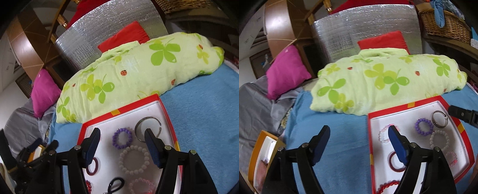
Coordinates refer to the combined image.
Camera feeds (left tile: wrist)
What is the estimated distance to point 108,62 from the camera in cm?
33.7

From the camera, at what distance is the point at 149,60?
0.228 m

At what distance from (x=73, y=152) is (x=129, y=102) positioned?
0.719 ft

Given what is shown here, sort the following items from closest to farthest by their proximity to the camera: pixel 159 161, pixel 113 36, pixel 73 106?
pixel 159 161 → pixel 73 106 → pixel 113 36

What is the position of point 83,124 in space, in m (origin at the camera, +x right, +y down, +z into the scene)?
(-0.129, 0.095, 0.299)

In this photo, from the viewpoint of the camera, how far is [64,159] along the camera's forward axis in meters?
0.058

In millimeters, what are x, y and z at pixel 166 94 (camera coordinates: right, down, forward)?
(133, -10, 238)

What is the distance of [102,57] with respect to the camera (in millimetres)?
620

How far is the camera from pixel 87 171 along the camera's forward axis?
0.572 ft

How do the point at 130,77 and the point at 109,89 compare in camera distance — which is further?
the point at 109,89

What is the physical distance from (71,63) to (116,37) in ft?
1.747

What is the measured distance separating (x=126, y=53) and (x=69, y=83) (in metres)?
0.332

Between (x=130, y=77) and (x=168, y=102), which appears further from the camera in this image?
(x=130, y=77)

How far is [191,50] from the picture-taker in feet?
0.592

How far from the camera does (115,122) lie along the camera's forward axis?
25.8 cm

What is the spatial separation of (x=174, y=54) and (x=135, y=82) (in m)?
0.136

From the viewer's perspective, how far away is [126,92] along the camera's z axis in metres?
0.266
